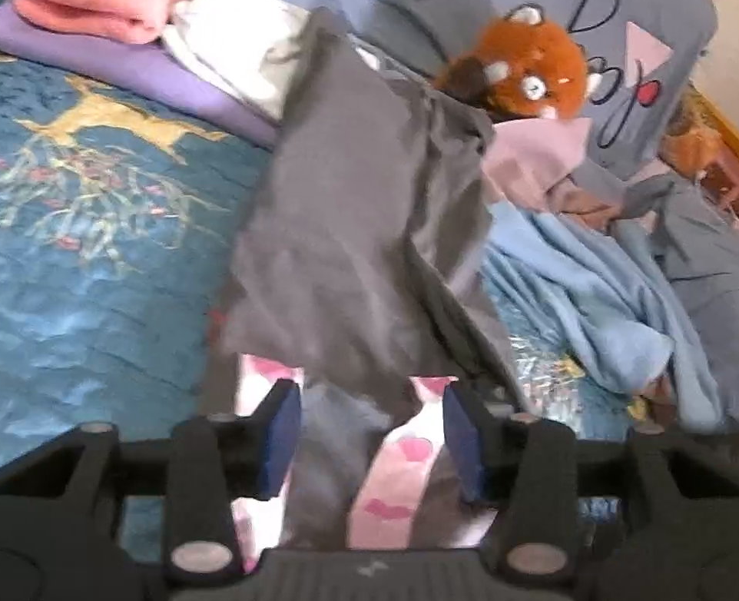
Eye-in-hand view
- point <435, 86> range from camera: 66.8 cm
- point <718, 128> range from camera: 78.6 cm
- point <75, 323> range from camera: 25.4 cm
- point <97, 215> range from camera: 30.0 cm
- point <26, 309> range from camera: 24.2 cm
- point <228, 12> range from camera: 41.1 cm
